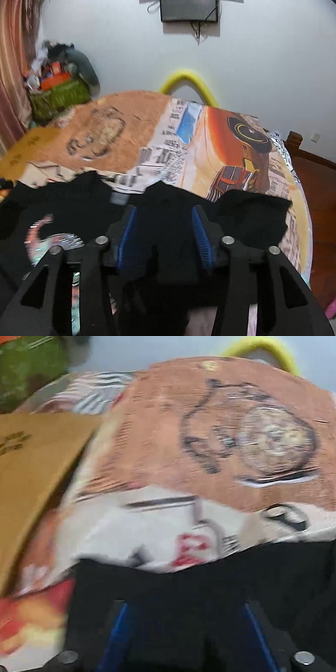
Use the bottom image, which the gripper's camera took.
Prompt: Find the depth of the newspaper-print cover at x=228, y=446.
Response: Estimated at 38.4 centimeters.

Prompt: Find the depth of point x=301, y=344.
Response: Estimated at 92.9 centimeters.

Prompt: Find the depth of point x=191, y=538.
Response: Estimated at 28.9 centimeters.

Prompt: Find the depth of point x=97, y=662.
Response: Estimated at 7.0 centimeters.

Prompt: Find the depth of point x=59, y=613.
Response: Estimated at 18.7 centimeters.

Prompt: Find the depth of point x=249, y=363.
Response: Estimated at 48.9 centimeters.

